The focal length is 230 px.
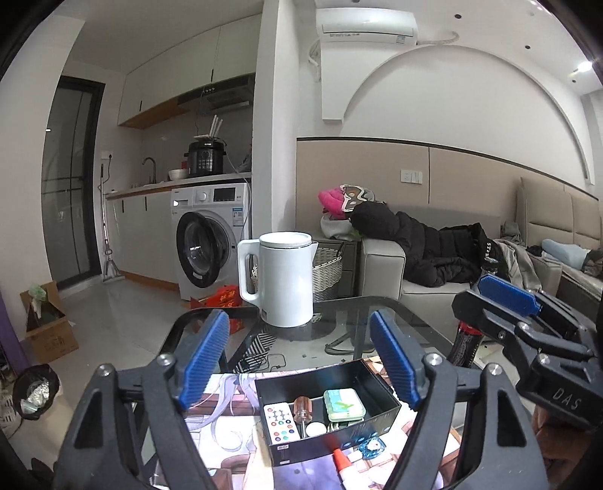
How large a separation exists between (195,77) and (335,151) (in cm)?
135.4

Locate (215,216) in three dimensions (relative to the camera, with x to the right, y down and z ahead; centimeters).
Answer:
(-51.9, -21.0, 133.7)

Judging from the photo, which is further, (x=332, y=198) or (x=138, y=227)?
(x=138, y=227)

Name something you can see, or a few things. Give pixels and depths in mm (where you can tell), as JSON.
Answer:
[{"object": "glass table", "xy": [339, 332]}, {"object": "small white disc", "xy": [316, 429], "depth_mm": 267}, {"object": "red cap", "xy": [341, 458]}, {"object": "printed mat", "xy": [222, 422], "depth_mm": 271}, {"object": "small blue packet", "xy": [372, 447]}, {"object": "black tray", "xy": [381, 381], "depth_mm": 285}]

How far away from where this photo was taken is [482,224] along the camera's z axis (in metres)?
1.434

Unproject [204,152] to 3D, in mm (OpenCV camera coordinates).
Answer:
(-658, -670, 1392)

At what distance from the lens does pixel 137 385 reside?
0.061 meters

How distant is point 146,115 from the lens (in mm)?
1676

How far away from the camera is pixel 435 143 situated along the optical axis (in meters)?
1.445

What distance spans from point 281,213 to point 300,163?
0.511 meters

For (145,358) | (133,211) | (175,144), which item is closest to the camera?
(145,358)

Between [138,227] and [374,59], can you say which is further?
[138,227]

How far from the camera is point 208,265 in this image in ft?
4.569

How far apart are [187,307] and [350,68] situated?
224.1 centimetres

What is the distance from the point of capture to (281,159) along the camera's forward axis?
4.531 feet

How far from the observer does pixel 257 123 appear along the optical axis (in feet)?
3.909

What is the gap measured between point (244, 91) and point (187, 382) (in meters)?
1.938

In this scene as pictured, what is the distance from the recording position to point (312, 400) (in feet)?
1.078
